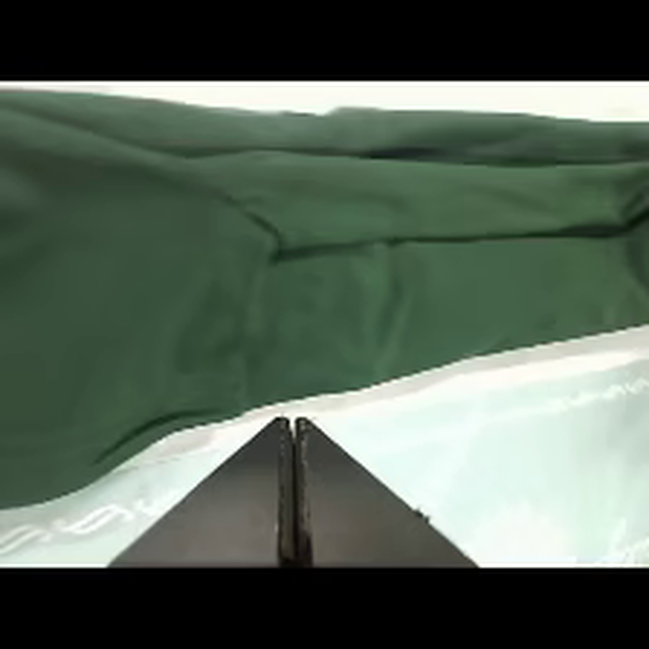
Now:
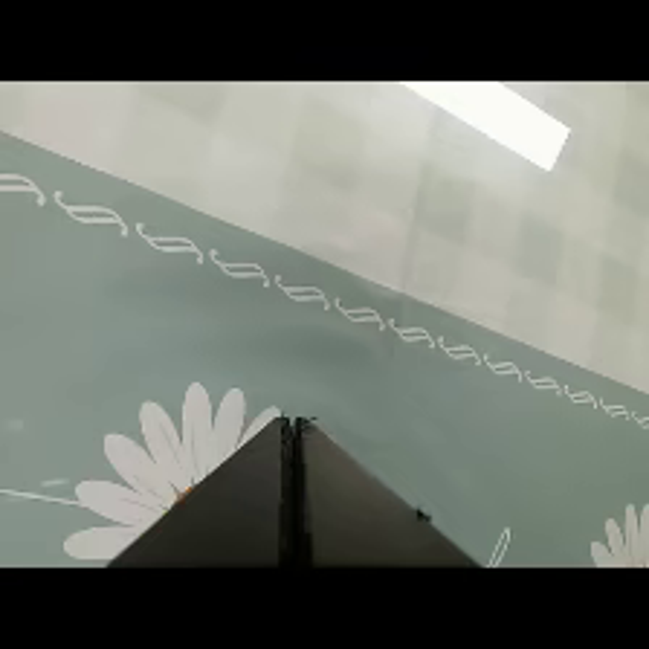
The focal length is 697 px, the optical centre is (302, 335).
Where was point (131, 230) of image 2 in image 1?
out of view
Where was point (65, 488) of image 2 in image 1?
out of view
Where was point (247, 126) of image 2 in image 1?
out of view
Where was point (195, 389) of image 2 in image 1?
out of view
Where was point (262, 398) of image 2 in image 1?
out of view
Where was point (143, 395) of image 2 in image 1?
out of view
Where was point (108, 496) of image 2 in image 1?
out of view
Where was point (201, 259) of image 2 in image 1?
out of view
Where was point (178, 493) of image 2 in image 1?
out of view
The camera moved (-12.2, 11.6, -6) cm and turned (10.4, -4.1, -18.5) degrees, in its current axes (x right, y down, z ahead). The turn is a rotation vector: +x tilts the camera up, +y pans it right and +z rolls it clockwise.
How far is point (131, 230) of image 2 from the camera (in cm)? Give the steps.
In image 1: out of view, so can't triangulate
Estimated depth ≈ 29.1 cm
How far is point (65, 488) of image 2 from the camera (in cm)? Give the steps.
In image 1: out of view, so can't triangulate
Estimated depth ≈ 27.1 cm
